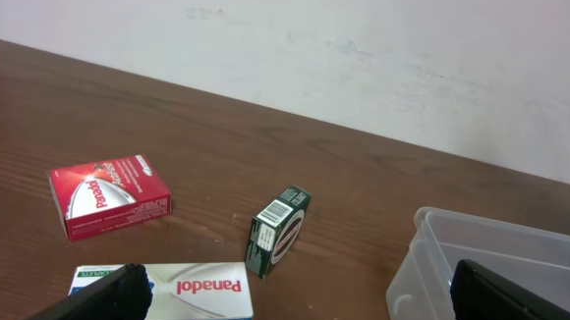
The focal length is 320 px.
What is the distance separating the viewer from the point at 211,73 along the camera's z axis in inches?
23.09

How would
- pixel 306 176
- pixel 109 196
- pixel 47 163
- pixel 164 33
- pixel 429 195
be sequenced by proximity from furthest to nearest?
1. pixel 164 33
2. pixel 429 195
3. pixel 306 176
4. pixel 47 163
5. pixel 109 196

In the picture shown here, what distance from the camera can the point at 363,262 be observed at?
33.2 centimetres

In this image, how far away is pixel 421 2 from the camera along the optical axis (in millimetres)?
500

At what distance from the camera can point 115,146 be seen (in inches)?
15.81

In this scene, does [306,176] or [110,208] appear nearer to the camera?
[110,208]

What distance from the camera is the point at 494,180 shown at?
0.581 meters

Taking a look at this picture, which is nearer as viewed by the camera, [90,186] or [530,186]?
[90,186]

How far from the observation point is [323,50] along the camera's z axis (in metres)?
0.550

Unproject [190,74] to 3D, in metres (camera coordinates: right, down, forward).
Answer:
(-0.173, -0.157, 0.591)

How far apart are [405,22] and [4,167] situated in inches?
22.33

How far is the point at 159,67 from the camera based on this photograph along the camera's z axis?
58.9cm

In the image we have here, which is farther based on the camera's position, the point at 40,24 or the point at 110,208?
the point at 40,24

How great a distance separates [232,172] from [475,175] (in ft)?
1.476

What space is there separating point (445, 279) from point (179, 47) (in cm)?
54.2

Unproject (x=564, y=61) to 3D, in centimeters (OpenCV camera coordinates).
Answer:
(47.4, -16.8, 52.6)

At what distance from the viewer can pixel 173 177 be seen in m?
0.378

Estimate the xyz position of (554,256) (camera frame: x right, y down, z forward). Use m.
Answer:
(0.239, 0.086, 0.271)

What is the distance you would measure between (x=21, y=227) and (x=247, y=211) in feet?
0.661

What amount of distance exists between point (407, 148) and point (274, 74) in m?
0.285

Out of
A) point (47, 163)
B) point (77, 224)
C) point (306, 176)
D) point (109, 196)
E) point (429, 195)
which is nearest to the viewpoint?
point (77, 224)

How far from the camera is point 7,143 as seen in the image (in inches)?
14.24

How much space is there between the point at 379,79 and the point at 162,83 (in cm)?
39.3
